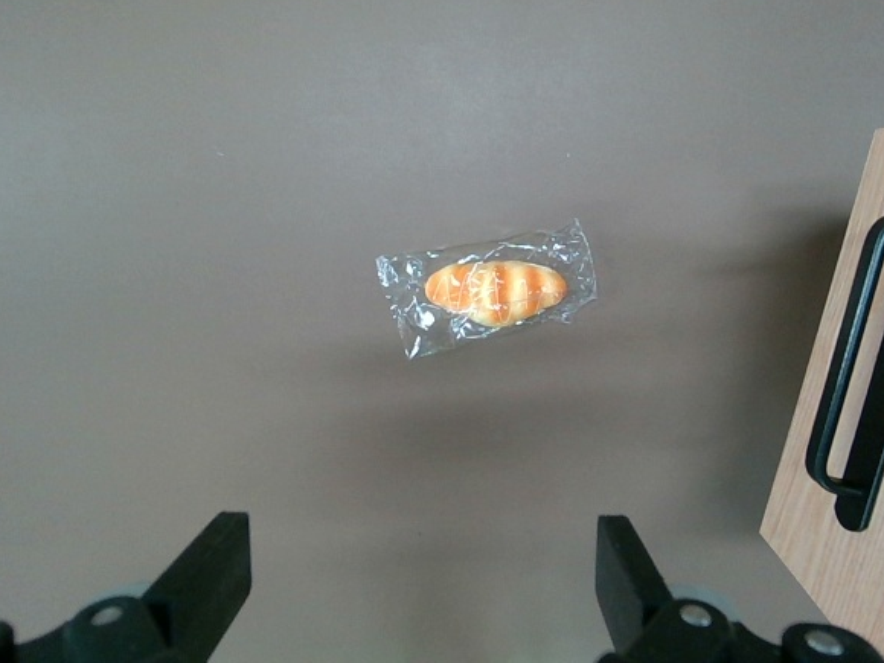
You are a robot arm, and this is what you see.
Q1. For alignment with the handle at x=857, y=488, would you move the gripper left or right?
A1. Right

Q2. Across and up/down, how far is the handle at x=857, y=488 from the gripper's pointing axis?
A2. 0.247 metres to the right, then 0.086 metres down

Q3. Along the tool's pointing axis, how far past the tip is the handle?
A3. About 0.171 metres

